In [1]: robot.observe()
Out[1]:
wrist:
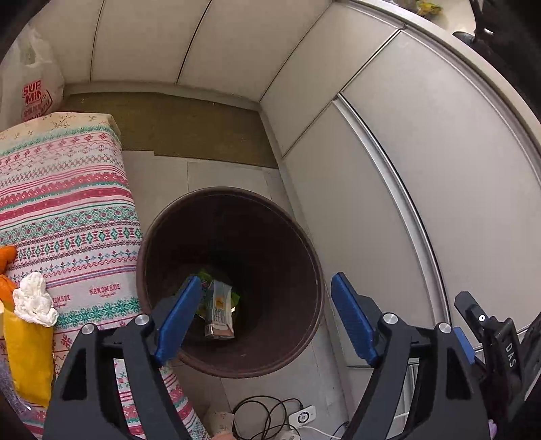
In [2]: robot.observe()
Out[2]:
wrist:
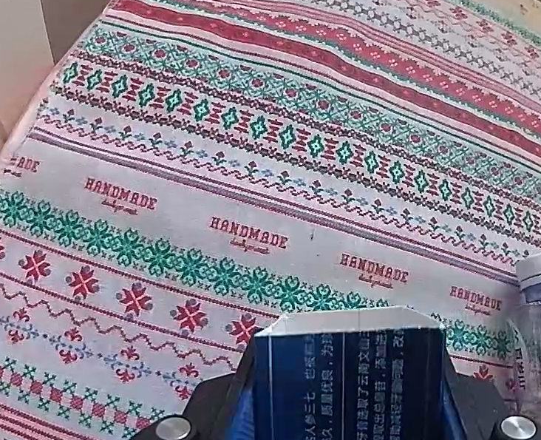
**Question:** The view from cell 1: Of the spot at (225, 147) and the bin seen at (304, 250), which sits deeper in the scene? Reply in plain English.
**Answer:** My answer is the spot at (225, 147).

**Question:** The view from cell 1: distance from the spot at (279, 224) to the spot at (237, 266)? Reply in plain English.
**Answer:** I'd say 19.1 cm.

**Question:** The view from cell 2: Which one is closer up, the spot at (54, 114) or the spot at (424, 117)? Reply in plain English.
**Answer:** The spot at (54, 114) is in front.

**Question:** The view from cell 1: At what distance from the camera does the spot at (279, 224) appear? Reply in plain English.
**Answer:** I'd say 34.5 cm.

